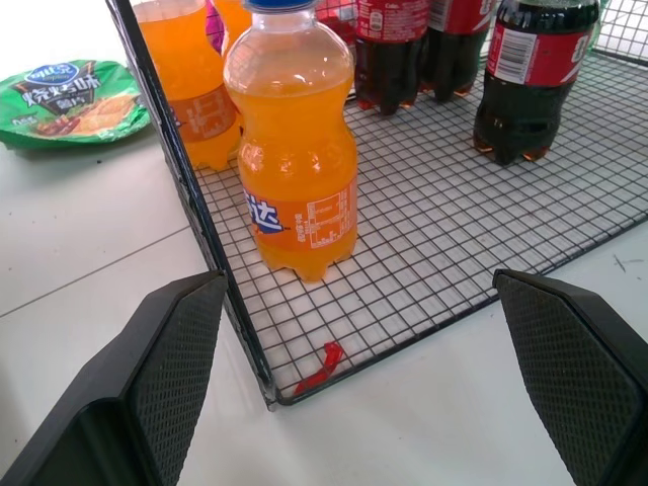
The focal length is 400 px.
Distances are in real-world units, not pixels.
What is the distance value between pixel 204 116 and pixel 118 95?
0.15 metres

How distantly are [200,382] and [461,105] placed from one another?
0.37 m

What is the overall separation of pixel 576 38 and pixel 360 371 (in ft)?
0.78

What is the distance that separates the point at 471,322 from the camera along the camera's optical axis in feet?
0.71

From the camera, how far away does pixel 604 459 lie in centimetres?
6.4

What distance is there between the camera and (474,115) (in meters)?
0.36

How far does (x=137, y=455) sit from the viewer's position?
2.44 inches

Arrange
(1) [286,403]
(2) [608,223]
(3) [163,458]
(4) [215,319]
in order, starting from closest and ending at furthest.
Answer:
(3) [163,458]
(4) [215,319]
(1) [286,403]
(2) [608,223]

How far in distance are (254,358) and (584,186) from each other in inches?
10.97

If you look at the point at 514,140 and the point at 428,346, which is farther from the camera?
the point at 514,140

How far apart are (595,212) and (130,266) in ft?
1.03

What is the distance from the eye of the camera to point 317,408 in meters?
0.19

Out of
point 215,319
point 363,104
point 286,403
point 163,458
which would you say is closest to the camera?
point 163,458

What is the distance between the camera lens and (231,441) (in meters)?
0.18

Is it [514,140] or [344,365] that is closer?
[344,365]

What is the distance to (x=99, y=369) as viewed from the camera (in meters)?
0.06

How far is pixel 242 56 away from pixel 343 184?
7.4 centimetres

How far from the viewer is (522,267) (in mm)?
239

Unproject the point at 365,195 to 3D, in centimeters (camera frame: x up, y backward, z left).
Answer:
(3.6, -29.6, -3.0)

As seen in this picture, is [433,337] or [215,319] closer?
[215,319]

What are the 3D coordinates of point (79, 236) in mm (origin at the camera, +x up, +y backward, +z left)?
(6, -281, 173)

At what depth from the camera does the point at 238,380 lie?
0.20m

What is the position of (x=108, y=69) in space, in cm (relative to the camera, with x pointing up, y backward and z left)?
(18.7, -42.0, 22.8)
